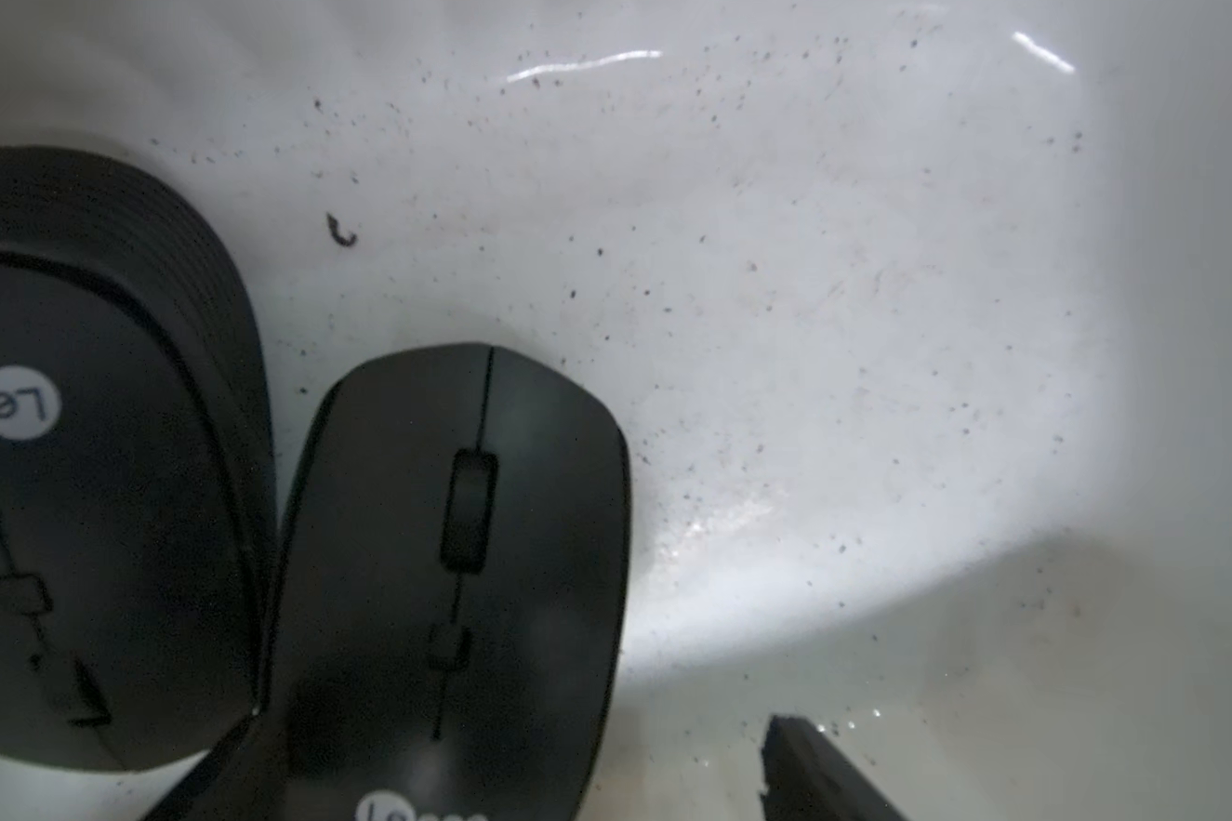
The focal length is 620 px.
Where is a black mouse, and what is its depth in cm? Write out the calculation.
Position in the image: (457, 509)
Endpoints: (280, 615), (618, 640)
Size in the image = sqrt((618 - 280)**2 + (640 - 615)**2) = 339 px
Actual size ~ 5.0 cm
Distance from the camera = focal length * actual size / size in the image = 620 * 5.0 / 339 = 9.1 cm
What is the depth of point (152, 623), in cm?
9.4
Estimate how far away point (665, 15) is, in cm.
10.3
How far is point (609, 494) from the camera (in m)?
0.098
